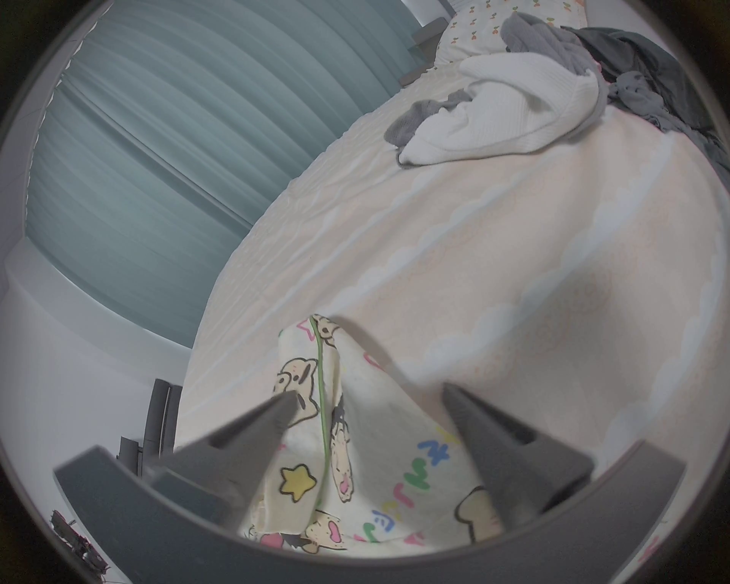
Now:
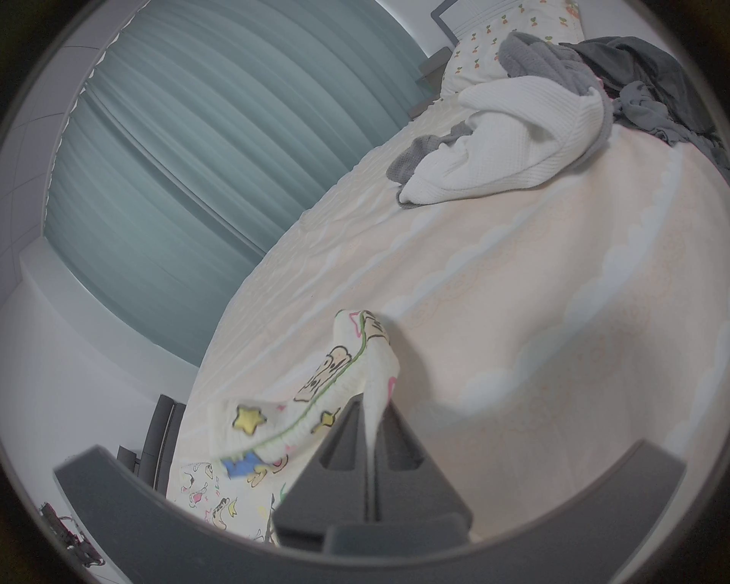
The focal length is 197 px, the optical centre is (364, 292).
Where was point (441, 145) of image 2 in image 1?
[441, 109]
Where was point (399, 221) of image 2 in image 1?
[399, 181]
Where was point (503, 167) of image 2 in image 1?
[502, 131]
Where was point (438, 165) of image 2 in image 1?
[438, 128]
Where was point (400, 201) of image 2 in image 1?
[400, 161]
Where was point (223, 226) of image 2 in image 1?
[207, 200]
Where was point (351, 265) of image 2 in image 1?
[350, 224]
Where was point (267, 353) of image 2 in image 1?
[266, 317]
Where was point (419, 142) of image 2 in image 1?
[418, 106]
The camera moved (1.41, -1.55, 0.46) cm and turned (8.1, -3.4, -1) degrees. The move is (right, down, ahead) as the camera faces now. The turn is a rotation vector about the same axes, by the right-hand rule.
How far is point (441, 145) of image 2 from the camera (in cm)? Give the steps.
Same point in image 1: (441, 109)
Lens distortion: too large to triangulate
Depth: about 16.7 cm
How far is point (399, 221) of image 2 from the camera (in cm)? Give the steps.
Same point in image 1: (399, 181)
Lens distortion: too large to triangulate
Depth: about 20.2 cm
